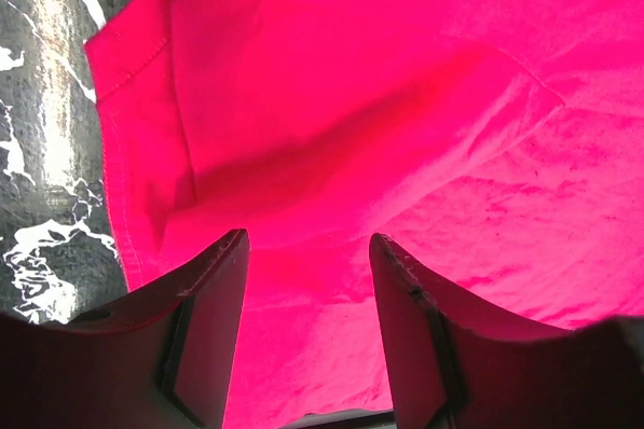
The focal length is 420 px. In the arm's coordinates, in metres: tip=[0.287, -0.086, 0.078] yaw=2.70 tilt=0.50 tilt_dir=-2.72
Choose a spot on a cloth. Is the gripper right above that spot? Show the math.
Cloth: pixel (399, 85)
Spot straight below the gripper: (271, 174)
Offset right in the image ~ 0.063 m
Offset up in the image ~ 0.037 m
Image right, in the arm's axes = (cos(yaw), sin(yaw)) = (cos(2.70), sin(2.70)) = (-0.904, 0.427)
Image up, in the arm's axes = (-sin(yaw), cos(yaw)) = (-0.427, -0.904)
Move = offset right * image right + offset up * image up = 0.063 * (-0.904, 0.427) + 0.037 * (-0.427, -0.904) = (-0.073, -0.007) m
Target = tip + move = (0.287, -0.086) + (-0.073, -0.007) = (0.214, -0.093) m
Length of the move = sqrt((-0.073)**2 + (-0.007)**2) = 0.073 m
Lined up (within 0.02 m)? 0.073 >= 0.02, so no
